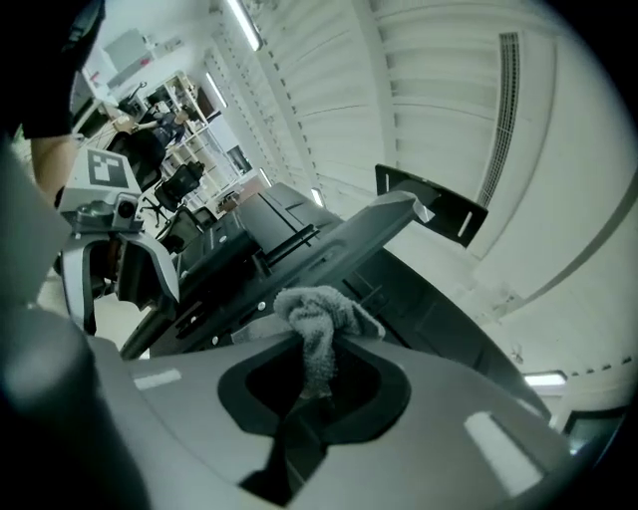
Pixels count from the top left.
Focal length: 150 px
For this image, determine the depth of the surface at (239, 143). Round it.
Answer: 368 centimetres.
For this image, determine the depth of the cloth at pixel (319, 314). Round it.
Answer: 9 centimetres.
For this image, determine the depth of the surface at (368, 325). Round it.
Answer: 10 centimetres.
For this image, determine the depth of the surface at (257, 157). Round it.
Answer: 418 centimetres.
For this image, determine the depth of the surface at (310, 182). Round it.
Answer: 285 centimetres.
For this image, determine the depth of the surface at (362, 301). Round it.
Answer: 21 centimetres.
